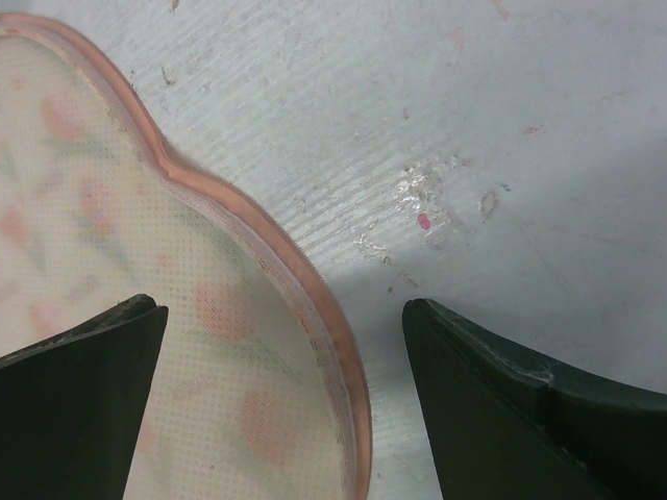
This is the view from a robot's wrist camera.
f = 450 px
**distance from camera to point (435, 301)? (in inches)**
5.6 in from the camera.

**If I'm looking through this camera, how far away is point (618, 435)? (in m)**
The depth is 0.059 m.

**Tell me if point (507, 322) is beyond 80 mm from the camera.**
Yes

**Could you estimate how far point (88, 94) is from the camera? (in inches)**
Roughly 7.6 in from the viewpoint.

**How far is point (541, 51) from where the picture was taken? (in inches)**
5.4 in from the camera.

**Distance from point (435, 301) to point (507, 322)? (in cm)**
That's roughly 2.4 cm.

